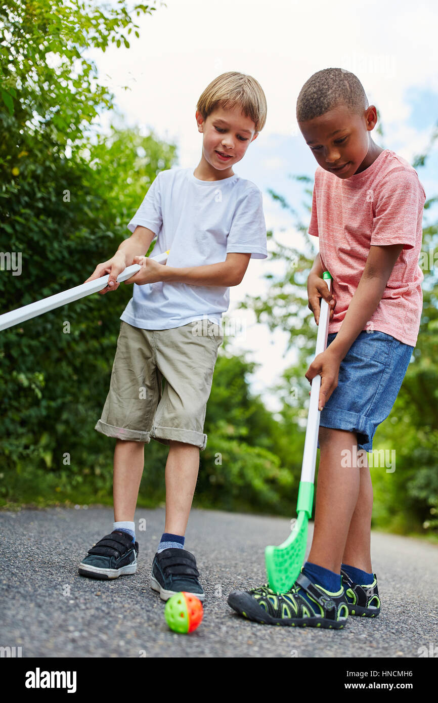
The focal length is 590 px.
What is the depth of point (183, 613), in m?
1.47
